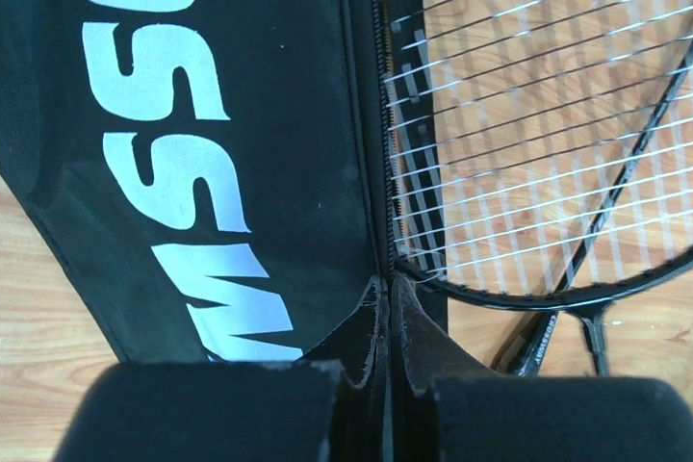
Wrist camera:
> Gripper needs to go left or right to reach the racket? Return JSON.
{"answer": "right"}
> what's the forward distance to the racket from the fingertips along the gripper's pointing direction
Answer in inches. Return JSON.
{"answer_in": 5.5}
